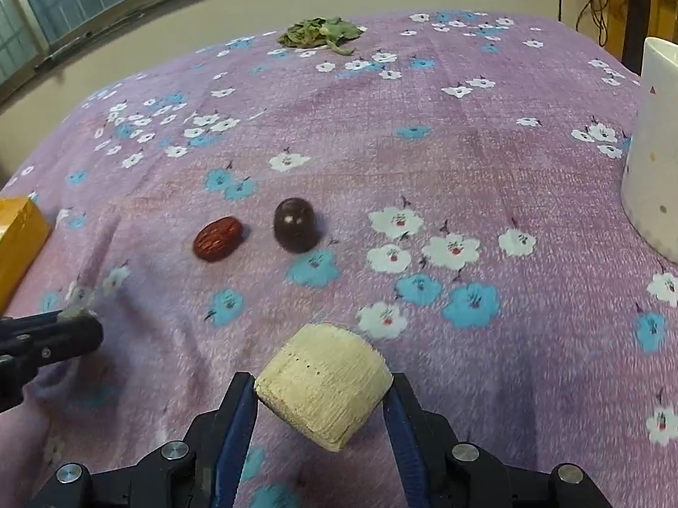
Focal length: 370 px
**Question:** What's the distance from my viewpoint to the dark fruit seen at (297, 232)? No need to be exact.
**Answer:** 18 centimeters

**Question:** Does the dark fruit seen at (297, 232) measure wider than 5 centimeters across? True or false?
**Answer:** false

